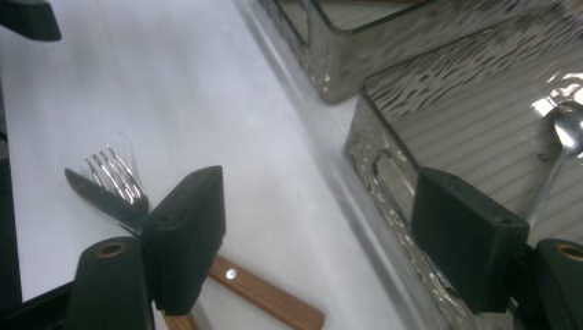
For the spoon seen at (567, 138) and the knife handle seen at (268, 299), which is farther from the camera?
a: the spoon
b: the knife handle
=> a: the spoon
From the spoon seen at (567, 138), how far is the knife handle seen at (268, 299)?
a: 159 mm
b: 390 mm
c: 249 mm
=> c: 249 mm
How much distance lies between point (524, 136) and the fork seen at (113, 172), point to point?
a: 170 mm
b: 312 mm
c: 92 mm
=> b: 312 mm
